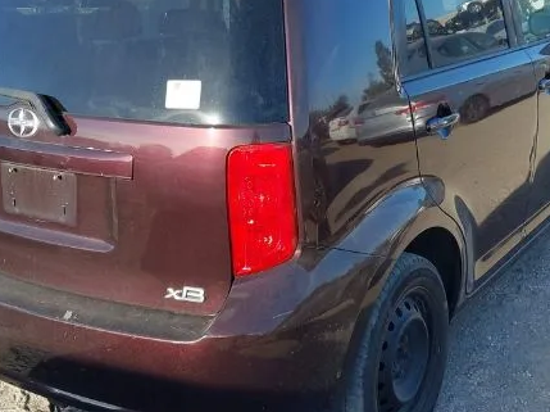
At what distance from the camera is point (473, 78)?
317 centimetres

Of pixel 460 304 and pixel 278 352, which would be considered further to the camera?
pixel 460 304

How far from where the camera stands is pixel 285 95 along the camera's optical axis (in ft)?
7.56

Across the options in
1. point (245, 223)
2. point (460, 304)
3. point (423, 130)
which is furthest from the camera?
point (460, 304)

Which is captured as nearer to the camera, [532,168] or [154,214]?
[154,214]

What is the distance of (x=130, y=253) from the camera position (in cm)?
244

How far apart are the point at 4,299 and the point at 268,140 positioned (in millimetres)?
1039

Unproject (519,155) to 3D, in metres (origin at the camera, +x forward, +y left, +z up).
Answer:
(3.62, -1.08, 0.22)

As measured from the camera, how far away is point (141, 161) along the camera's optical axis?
2.35 meters

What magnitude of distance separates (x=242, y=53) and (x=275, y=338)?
799 mm

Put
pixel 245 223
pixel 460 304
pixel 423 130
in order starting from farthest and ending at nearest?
pixel 460 304 → pixel 423 130 → pixel 245 223

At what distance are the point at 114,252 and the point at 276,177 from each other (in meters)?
0.55

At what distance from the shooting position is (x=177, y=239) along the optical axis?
237 cm

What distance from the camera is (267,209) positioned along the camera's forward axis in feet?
7.60

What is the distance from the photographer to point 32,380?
2687 millimetres

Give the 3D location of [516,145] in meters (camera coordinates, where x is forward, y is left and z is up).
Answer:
(3.56, -1.04, 0.26)

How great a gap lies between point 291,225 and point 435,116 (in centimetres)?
84

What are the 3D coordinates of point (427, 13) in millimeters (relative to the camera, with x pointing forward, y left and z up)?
(2991, -557, 703)

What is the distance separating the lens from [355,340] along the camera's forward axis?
255 centimetres

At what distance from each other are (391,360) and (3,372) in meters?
1.30

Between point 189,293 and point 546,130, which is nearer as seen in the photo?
point 189,293

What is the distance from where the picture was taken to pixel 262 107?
2285 millimetres

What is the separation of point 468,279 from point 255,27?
1512mm
